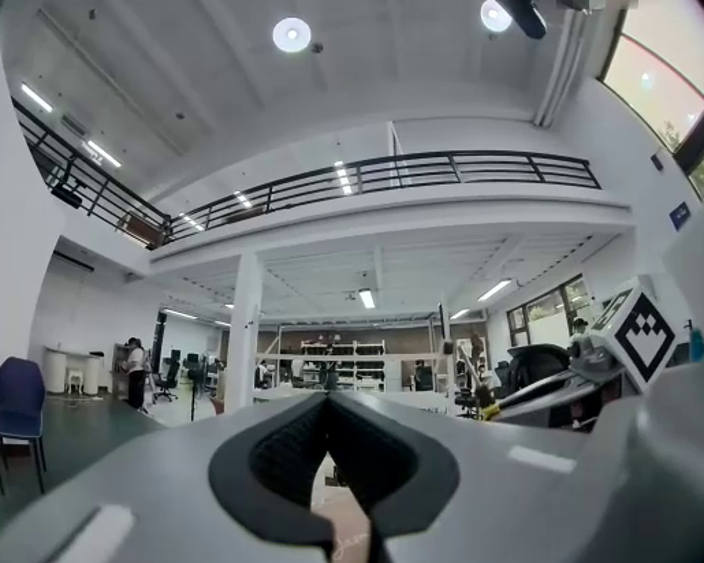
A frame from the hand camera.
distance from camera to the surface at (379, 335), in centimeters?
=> 746.9 cm
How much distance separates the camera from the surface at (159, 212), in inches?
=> 116.8 in
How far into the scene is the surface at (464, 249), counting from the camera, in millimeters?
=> 3070 mm
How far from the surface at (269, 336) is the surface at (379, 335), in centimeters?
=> 397.8 cm
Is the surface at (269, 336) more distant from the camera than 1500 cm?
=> No
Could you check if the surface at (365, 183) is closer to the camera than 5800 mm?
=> Yes
